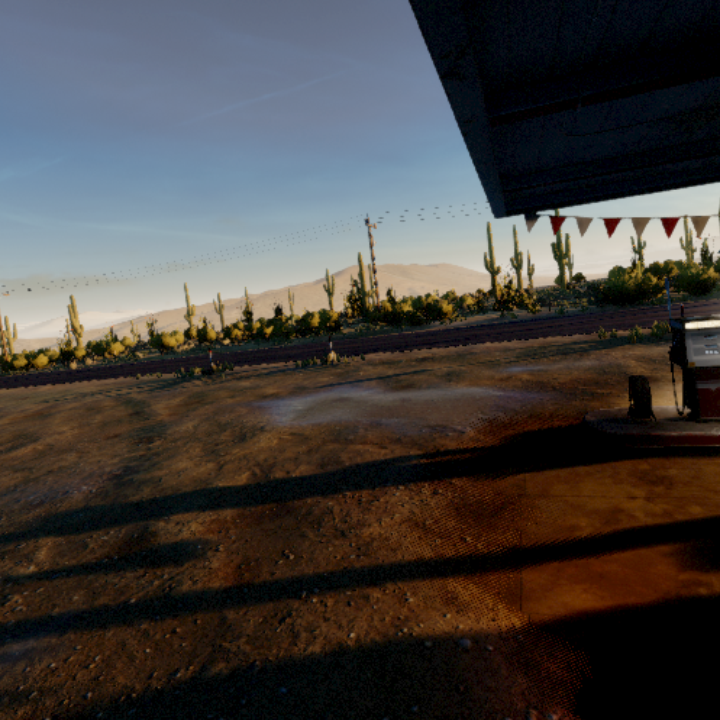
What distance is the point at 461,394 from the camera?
11.3m

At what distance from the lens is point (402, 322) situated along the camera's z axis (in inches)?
1246

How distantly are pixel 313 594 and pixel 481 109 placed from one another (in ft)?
14.6

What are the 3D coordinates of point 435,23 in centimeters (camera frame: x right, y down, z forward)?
(39, -176, 229)

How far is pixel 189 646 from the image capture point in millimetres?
4021

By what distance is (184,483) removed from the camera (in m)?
7.80

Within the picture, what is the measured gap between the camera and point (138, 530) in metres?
6.31

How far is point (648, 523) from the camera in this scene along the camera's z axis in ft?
15.8

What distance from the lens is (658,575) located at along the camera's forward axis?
4.03 m

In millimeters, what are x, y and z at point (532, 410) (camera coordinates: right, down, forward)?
(3456, 989, 9323)

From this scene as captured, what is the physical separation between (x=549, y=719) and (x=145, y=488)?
675cm

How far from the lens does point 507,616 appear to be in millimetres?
3839

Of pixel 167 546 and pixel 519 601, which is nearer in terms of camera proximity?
pixel 519 601

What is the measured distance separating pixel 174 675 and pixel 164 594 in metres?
1.18

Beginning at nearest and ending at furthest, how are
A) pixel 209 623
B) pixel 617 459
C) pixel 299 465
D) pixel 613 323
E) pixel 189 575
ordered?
pixel 209 623 < pixel 189 575 < pixel 617 459 < pixel 299 465 < pixel 613 323

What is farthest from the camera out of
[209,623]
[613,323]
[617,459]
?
[613,323]

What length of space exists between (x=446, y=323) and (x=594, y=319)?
398 inches

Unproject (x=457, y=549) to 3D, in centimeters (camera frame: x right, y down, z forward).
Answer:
(99, 191, 483)

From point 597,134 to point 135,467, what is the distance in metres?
9.50

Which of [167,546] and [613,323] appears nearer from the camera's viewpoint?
[167,546]

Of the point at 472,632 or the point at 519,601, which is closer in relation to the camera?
the point at 472,632

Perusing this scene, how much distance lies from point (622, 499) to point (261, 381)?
13.7 meters

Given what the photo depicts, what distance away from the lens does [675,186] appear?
850 centimetres
